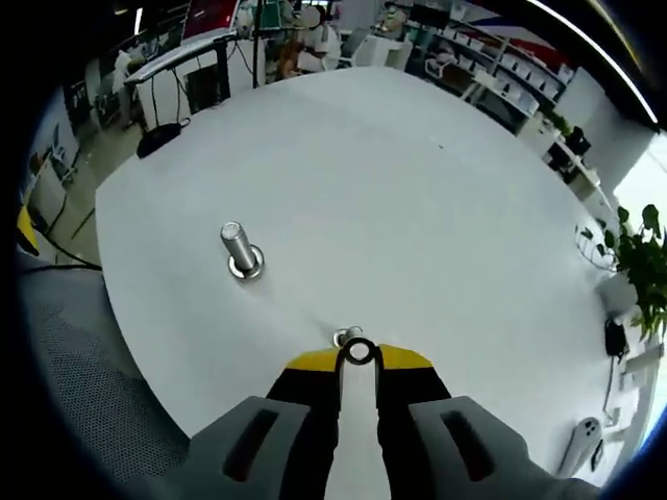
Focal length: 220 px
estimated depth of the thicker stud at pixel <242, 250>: 16.5 cm
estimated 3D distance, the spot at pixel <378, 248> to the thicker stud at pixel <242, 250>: 14.4 cm
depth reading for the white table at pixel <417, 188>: 30.9 cm
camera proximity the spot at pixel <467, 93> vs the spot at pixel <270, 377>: the spot at pixel <270, 377>
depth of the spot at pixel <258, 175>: 27.2 cm
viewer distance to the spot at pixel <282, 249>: 22.5 cm
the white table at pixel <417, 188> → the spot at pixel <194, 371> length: 36.1 cm
